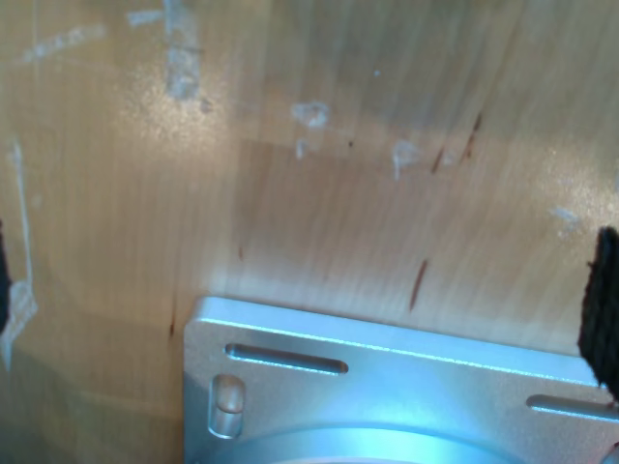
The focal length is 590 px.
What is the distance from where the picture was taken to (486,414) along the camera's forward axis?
16.0cm

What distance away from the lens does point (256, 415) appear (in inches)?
6.65

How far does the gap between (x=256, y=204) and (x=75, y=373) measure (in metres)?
0.089

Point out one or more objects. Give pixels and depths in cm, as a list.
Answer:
- aluminium plate (387,386): 15.6 cm

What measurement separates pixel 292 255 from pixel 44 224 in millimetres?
60

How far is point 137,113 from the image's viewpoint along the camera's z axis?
0.121m

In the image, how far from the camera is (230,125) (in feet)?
0.397

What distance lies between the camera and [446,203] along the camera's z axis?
129 millimetres

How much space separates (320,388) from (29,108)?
9.8 centimetres

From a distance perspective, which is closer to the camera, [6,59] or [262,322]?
[6,59]

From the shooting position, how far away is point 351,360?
15.2 cm

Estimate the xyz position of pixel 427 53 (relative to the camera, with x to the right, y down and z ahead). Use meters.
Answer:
(0.020, -0.032, 0.109)

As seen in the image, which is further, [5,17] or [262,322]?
[262,322]

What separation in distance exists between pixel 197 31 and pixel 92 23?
20 mm

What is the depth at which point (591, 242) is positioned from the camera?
0.432 feet

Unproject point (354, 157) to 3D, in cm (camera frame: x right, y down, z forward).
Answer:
(0.8, -1.5, 12.3)

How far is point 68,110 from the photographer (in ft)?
0.401
